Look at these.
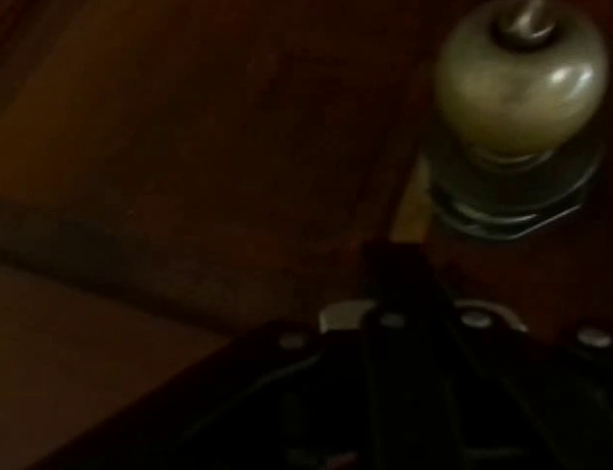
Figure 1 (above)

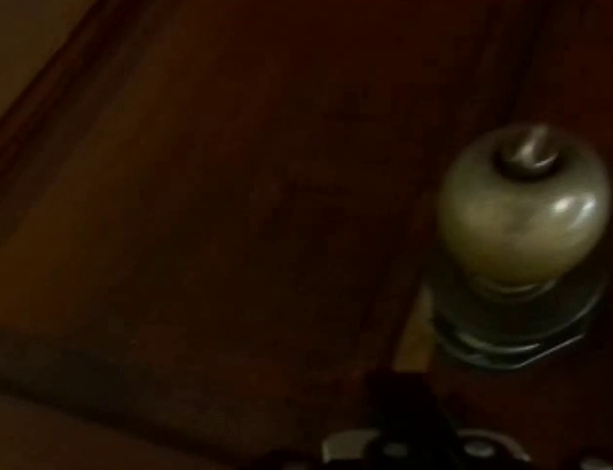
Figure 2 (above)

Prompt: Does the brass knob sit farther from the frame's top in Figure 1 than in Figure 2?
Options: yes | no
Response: no

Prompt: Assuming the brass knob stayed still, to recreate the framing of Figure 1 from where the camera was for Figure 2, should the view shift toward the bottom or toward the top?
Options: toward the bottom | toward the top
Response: toward the bottom

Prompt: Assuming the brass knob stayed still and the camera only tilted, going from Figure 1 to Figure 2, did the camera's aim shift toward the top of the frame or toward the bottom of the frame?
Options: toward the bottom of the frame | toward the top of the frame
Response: toward the top of the frame

